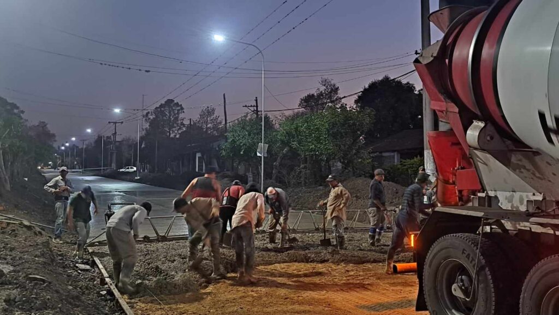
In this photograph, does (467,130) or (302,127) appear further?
(302,127)

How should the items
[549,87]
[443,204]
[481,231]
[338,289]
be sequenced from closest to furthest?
[549,87] < [481,231] < [443,204] < [338,289]

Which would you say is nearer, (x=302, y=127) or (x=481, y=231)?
(x=481, y=231)

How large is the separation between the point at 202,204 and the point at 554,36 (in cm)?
606

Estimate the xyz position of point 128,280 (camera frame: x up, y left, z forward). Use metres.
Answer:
(-1.81, 2.23, 6.67)

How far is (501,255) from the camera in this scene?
3.53 meters

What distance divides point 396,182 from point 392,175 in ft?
1.55

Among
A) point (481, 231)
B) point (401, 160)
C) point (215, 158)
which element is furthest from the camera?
point (215, 158)

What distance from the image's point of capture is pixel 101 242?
1091cm

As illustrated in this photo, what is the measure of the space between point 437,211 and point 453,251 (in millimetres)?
492

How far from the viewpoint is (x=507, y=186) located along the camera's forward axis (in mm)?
3848

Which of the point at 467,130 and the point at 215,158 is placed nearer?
the point at 467,130

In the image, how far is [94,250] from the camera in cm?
1012

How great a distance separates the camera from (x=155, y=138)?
67562 mm

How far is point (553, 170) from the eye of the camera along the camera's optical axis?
131 inches

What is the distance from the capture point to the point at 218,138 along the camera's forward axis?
56969 millimetres

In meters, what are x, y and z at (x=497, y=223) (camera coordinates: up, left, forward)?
(-0.53, -1.76, 3.65)

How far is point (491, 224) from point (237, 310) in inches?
136

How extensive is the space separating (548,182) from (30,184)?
36121 mm

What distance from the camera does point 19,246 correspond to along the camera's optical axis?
8.48 metres

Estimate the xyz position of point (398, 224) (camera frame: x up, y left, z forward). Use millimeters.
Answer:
(-1151, -2053, 7820)

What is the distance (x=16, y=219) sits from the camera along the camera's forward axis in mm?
11969

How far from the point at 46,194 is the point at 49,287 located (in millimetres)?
26795
